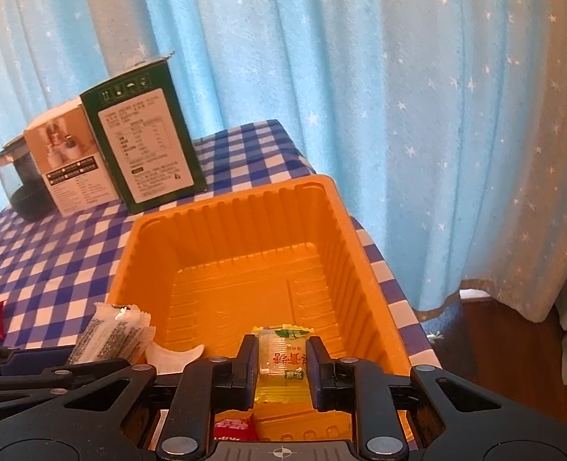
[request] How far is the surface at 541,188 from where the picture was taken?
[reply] 79.5 cm
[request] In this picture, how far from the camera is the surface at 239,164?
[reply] 55.9 cm
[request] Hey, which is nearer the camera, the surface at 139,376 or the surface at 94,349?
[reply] the surface at 139,376
